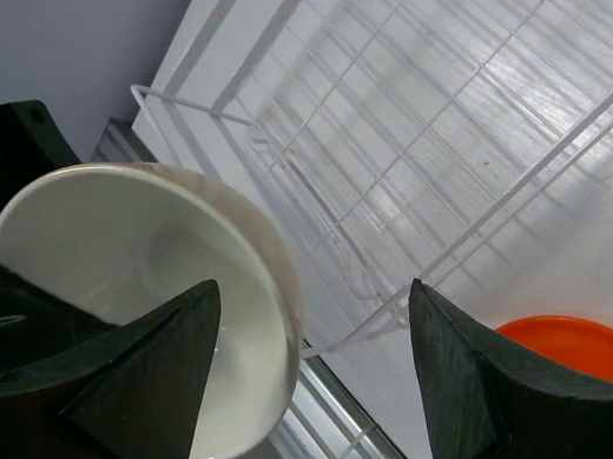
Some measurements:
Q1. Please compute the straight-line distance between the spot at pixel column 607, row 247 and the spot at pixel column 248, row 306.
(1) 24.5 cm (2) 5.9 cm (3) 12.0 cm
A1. 1

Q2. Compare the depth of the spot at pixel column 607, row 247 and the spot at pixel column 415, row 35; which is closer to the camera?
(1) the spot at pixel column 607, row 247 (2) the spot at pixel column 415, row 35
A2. 1

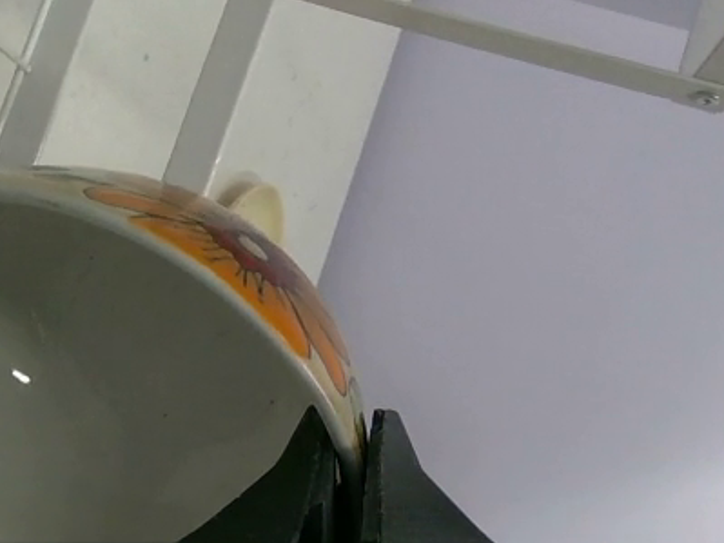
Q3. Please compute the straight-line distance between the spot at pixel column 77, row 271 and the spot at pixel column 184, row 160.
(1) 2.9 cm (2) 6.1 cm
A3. 2

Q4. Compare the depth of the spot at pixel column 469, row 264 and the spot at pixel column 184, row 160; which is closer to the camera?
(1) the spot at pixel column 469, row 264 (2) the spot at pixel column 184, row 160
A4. 2

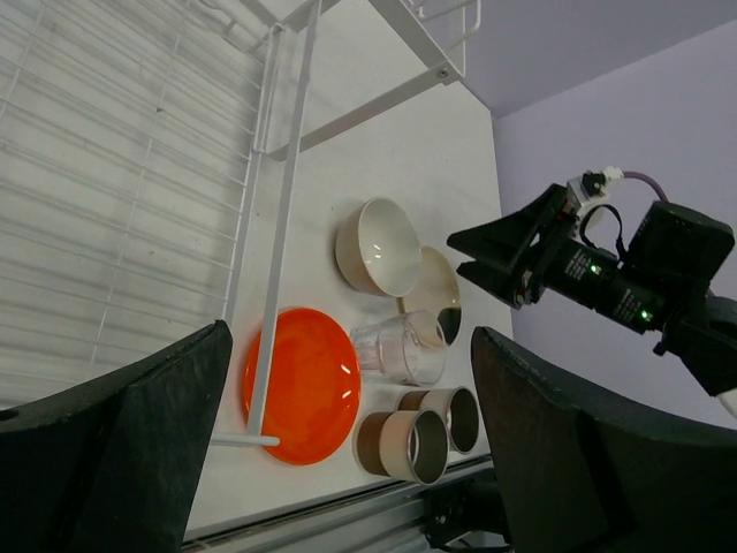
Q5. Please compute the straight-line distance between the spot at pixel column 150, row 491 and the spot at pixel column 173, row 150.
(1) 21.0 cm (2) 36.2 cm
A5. 2

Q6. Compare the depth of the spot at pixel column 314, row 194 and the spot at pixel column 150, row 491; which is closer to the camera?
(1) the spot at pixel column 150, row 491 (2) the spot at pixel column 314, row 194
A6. 1

